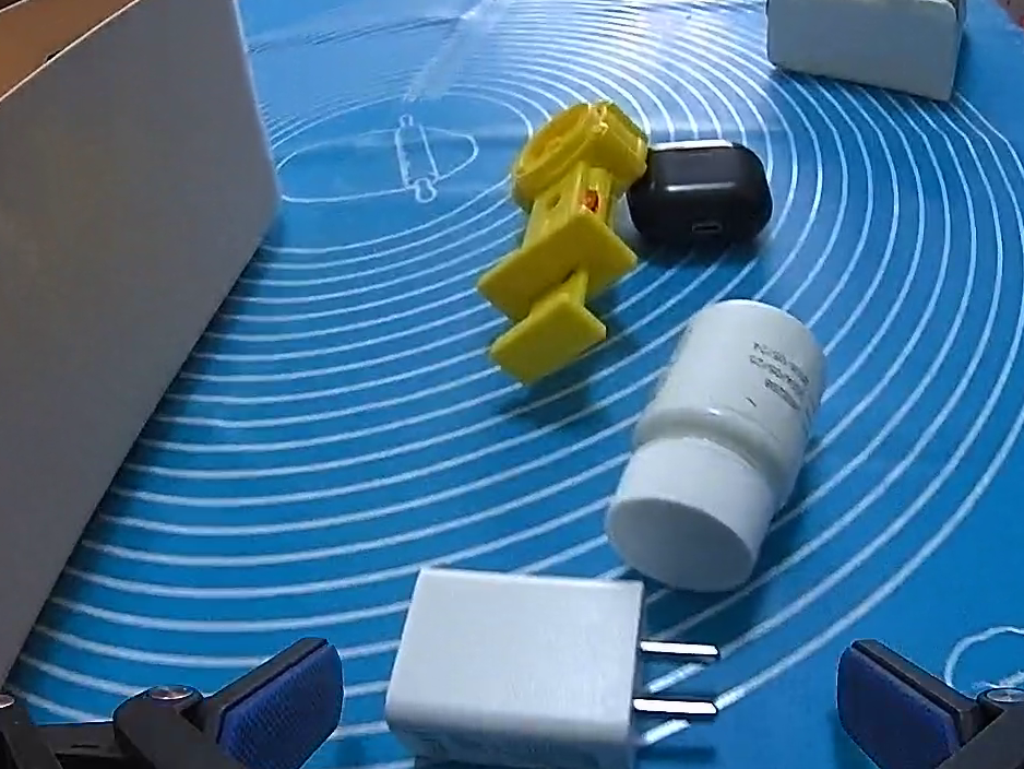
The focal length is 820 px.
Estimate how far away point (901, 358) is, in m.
0.221
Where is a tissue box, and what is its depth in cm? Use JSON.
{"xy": [869, 16], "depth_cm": 31.3}
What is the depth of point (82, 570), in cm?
19.1
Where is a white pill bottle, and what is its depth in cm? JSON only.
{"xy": [723, 447], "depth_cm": 16.4}
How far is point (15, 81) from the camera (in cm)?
26.5
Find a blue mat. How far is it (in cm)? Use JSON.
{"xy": [987, 348], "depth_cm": 22.2}
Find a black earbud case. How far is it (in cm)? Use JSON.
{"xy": [700, 190], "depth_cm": 24.5}
